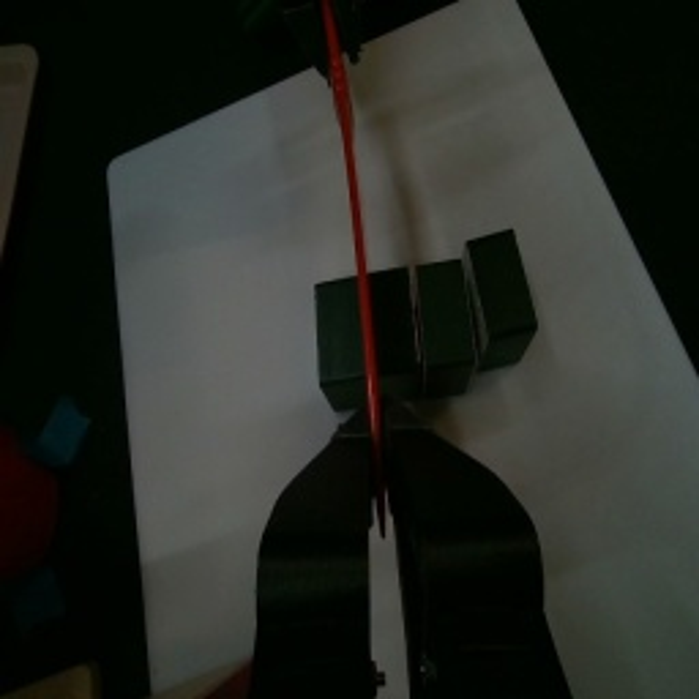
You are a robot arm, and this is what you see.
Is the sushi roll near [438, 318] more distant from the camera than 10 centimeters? yes
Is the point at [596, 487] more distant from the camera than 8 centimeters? yes
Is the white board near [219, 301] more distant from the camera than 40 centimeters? no
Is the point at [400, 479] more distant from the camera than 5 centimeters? yes
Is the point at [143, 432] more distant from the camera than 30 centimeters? no
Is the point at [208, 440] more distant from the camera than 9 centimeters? yes
